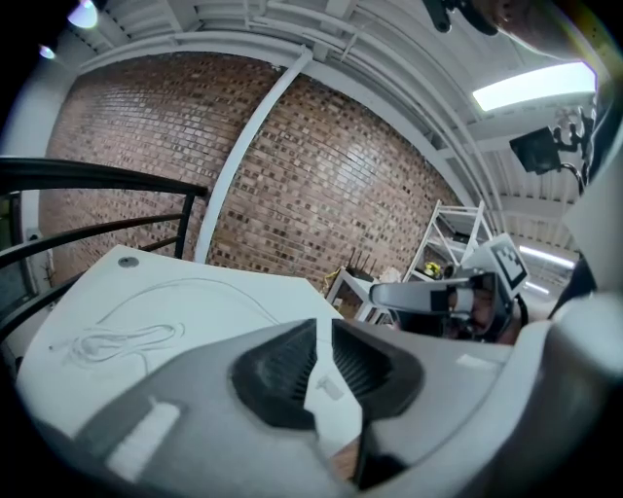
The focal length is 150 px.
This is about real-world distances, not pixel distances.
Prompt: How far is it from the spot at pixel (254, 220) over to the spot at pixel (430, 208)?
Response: 195.9 centimeters

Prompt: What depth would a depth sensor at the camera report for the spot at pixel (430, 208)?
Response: 149.9 centimeters

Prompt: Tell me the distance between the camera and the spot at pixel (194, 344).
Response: 19.1 centimeters

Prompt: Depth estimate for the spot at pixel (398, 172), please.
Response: 129.4 centimeters

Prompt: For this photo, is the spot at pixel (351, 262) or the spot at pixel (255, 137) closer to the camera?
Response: the spot at pixel (255, 137)

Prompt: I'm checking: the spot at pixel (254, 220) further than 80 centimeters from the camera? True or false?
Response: true

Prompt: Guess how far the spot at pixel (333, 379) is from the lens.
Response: 24.7 centimeters

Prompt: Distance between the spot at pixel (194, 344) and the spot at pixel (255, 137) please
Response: 132.8 centimeters

